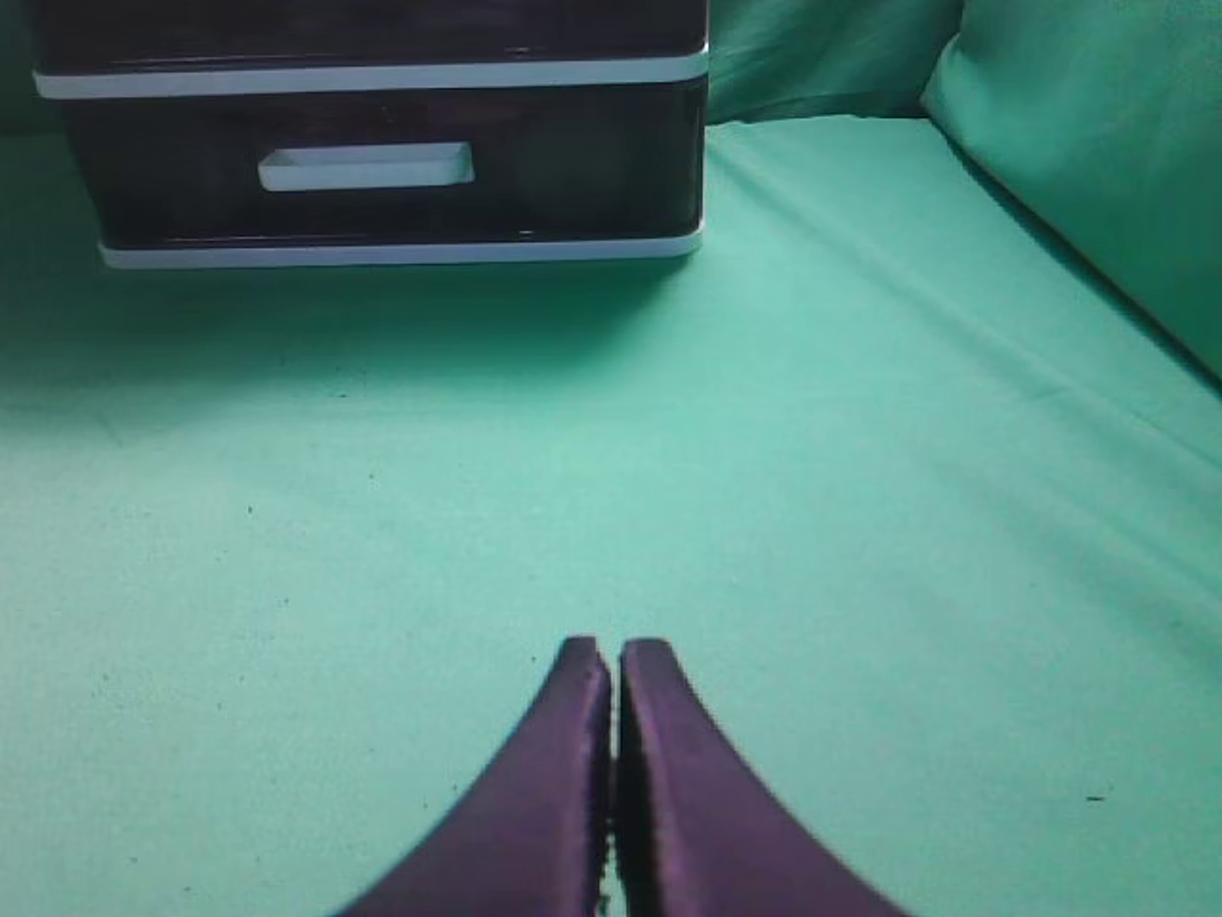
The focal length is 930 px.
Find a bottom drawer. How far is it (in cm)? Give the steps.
Pixel: (382, 182)
Edges: (91, 187), (702, 167)
Apparent size = √((702 - 91)² + (187 - 167)²) = 611 px
Physical size ≈ 33.4 cm
Depth = focal length × physical size / apparent size = 930 × 33.4 / 611 = 50.8 cm
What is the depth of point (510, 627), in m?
0.311
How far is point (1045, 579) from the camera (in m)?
0.315
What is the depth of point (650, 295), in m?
0.483
